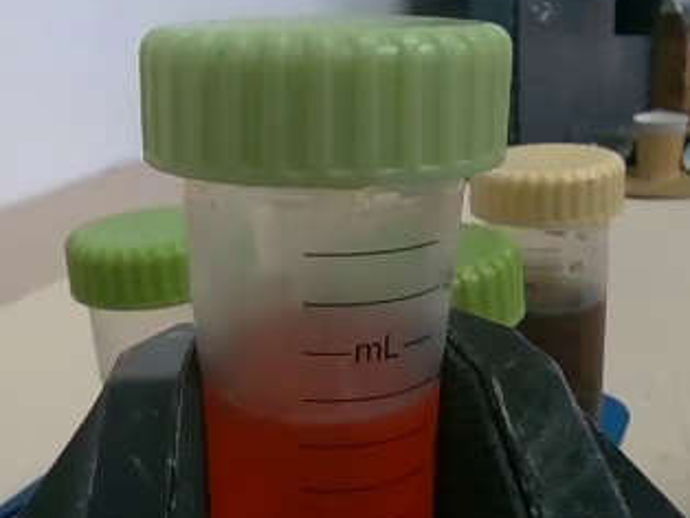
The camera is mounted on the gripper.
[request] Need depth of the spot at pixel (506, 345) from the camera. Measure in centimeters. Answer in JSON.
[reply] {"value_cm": 8.6}
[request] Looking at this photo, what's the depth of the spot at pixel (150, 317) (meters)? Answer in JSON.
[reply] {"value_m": 0.167}
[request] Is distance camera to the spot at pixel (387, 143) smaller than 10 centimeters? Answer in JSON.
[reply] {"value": true}
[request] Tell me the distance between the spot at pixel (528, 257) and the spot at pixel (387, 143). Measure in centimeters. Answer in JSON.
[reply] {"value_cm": 14.2}
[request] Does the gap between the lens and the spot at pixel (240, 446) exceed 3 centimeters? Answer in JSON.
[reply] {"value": true}
